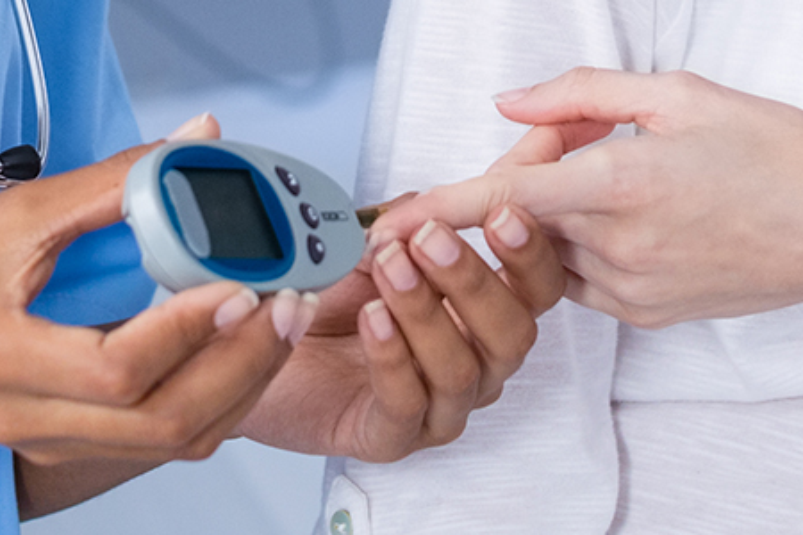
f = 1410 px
The depth of the white glucose meter casing is 18 in.
